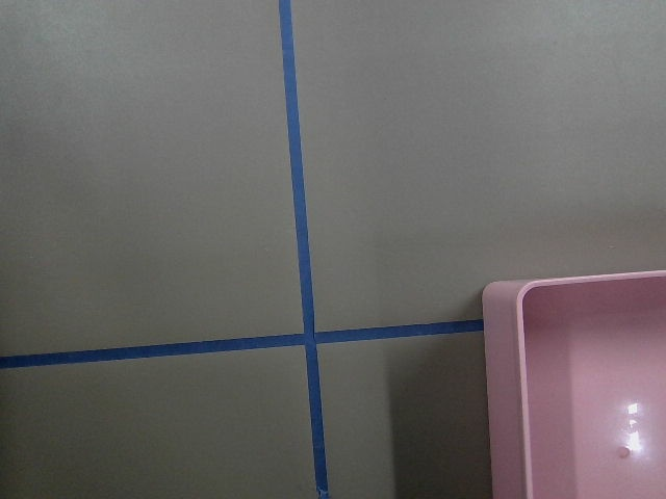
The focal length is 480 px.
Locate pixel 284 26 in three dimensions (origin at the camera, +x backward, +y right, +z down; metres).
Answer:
(-0.413, -0.042, -0.193)

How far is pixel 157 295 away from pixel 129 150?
12.7cm

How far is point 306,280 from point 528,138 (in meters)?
0.23

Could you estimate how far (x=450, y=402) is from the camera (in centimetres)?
41.7

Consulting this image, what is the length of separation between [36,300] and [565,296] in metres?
0.45

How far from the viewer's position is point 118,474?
41.5 centimetres

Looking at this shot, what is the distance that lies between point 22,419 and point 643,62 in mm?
618

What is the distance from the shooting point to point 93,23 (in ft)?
1.35

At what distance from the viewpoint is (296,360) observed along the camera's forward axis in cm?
41.6

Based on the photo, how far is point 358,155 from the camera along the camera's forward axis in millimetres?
415

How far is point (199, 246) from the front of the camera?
0.41 meters

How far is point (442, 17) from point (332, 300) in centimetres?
26.1

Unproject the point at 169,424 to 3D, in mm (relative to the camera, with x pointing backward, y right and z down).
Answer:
(-415, -141, 148)

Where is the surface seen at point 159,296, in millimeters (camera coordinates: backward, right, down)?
(-414, -149, 38)

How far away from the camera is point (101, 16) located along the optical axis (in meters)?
0.41

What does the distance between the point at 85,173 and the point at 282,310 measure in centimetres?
20.5

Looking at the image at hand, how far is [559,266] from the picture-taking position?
0.42m

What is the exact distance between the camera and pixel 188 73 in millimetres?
413
